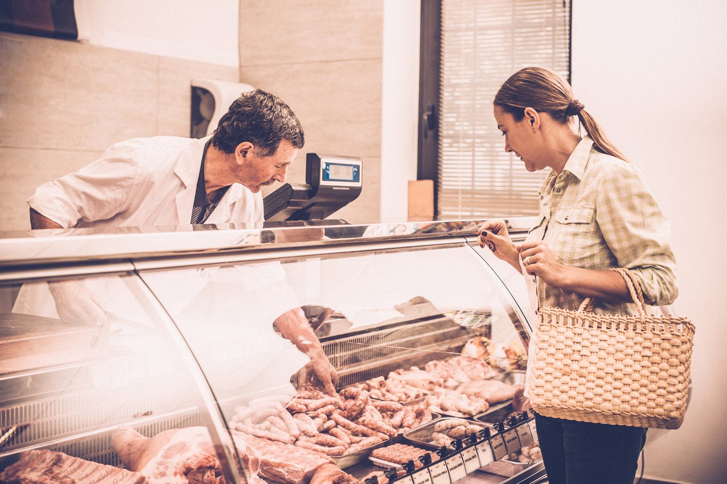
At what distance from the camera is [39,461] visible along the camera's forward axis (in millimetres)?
1197

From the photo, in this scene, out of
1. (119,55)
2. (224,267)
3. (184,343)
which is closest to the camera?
(184,343)

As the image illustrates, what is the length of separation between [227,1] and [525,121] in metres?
3.16

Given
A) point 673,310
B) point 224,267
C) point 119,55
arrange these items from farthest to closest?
point 119,55 → point 673,310 → point 224,267

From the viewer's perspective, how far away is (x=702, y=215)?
313 cm

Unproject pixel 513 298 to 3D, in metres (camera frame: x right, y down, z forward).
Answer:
(0.53, 0.20, 2.08)

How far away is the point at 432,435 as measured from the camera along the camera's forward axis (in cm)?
172

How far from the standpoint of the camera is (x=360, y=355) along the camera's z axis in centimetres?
193

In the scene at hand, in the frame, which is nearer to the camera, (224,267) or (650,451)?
(224,267)

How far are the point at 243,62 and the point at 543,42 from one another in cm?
201

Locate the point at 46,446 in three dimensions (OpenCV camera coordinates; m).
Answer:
(-0.67, 0.43, 1.24)

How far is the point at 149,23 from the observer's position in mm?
3596

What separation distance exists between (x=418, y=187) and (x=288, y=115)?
1951mm

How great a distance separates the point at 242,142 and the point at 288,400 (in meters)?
0.86

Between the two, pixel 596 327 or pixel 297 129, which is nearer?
pixel 596 327

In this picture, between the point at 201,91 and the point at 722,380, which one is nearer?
the point at 722,380

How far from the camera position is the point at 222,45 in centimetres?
401

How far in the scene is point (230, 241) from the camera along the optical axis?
125cm

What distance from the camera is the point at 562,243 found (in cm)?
143

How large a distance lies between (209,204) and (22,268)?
3.72 ft

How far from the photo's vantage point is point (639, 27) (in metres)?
3.19

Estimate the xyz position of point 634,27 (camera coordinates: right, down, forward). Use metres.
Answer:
(1.48, -1.17, 3.20)

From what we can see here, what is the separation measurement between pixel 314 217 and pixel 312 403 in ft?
3.69
